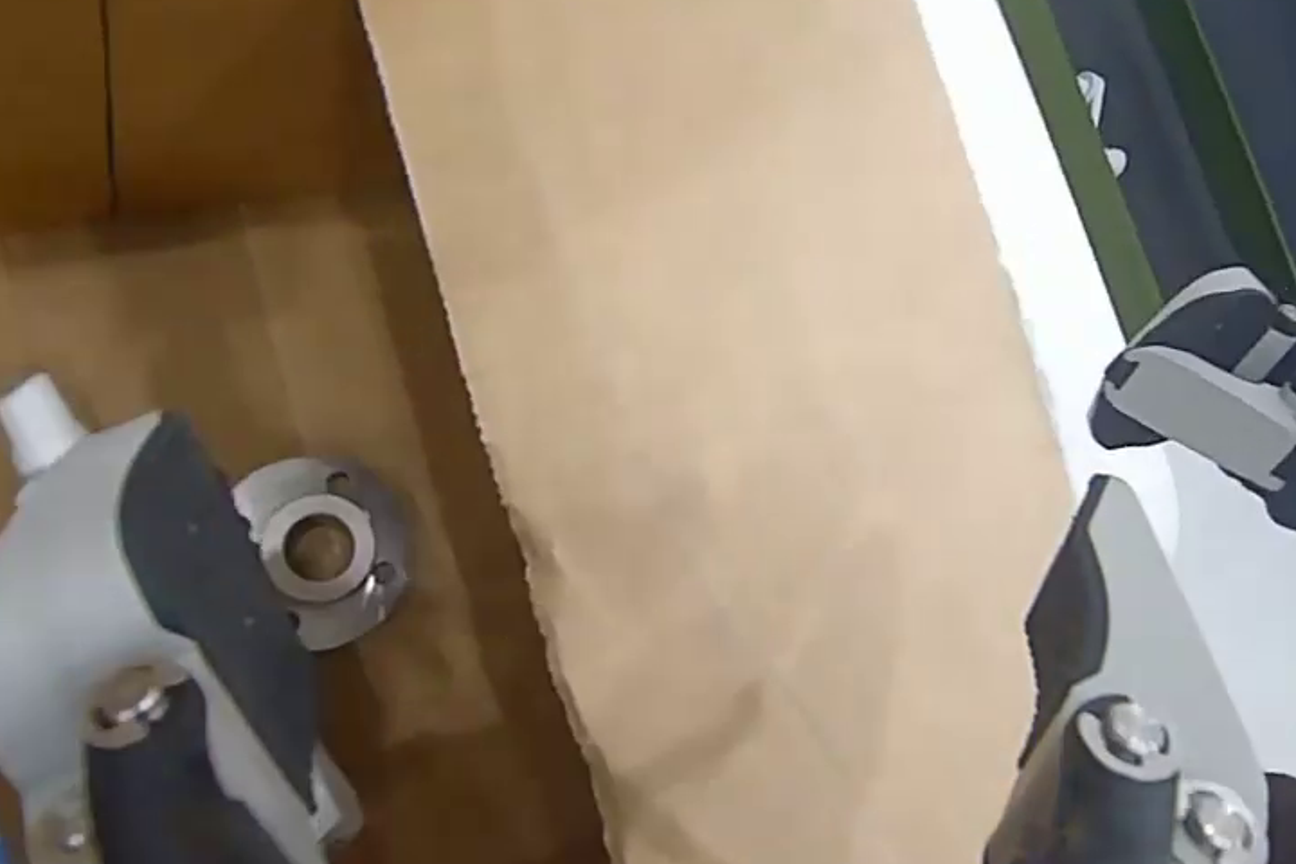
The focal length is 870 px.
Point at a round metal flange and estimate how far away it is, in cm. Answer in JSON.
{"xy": [285, 503], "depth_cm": 24.4}
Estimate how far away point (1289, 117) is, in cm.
113.0
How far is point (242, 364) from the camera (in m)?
0.254
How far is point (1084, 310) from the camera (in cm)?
49.7
